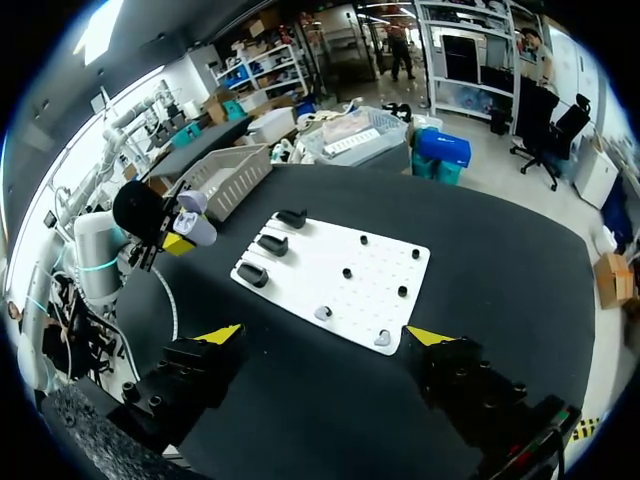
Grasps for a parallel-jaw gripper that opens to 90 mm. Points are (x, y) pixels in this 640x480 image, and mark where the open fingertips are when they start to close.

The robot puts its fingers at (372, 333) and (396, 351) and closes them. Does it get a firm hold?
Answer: Yes

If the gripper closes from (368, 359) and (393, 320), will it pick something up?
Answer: Yes

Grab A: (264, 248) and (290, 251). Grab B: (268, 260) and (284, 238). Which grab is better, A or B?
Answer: B

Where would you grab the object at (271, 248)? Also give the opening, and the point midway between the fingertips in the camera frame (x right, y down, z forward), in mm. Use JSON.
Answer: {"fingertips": [[276, 264], [282, 235]], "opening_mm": 59, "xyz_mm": [-73, -3, 343]}

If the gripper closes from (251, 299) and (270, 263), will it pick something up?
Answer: Yes

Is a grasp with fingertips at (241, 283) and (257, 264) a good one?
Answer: Yes

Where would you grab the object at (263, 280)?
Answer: [[248, 291], [264, 265]]

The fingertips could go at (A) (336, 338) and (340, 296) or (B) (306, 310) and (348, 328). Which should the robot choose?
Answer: B

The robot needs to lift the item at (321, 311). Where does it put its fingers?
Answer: [[312, 317], [339, 316]]

